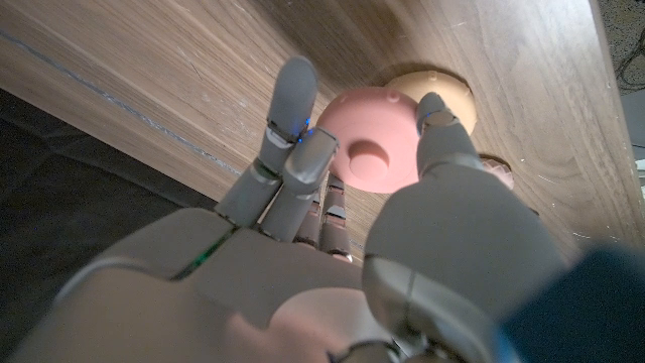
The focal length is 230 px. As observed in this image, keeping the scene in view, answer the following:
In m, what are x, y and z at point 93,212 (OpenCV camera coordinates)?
(-0.514, 0.046, 0.497)

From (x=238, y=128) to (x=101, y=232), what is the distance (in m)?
0.442

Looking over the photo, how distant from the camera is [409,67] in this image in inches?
7.17

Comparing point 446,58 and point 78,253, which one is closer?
point 446,58

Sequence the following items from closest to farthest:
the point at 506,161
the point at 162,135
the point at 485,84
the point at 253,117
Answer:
the point at 485,84 < the point at 506,161 < the point at 253,117 < the point at 162,135

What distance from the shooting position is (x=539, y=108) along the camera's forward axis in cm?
17.9

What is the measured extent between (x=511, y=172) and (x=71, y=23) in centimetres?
50.9

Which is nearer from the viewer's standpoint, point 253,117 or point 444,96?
point 444,96

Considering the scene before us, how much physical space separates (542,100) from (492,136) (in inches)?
1.72

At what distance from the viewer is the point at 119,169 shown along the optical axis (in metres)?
0.540

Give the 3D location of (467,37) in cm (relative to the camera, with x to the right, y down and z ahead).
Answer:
(9.7, -9.7, 15.5)

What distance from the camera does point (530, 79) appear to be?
0.164 meters

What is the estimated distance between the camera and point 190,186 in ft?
1.979

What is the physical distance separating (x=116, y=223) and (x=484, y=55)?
710 mm

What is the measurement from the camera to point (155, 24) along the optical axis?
0.221m

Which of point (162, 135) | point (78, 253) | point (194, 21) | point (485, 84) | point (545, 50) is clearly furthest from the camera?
point (78, 253)

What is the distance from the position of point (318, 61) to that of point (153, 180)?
57.9cm

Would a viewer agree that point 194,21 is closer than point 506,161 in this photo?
Yes

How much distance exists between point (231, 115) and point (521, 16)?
298 millimetres

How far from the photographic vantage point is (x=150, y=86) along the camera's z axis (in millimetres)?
305

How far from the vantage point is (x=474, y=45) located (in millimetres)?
158

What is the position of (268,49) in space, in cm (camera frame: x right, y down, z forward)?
(-5.3, -11.9, 20.8)

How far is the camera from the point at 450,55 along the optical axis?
16.7cm
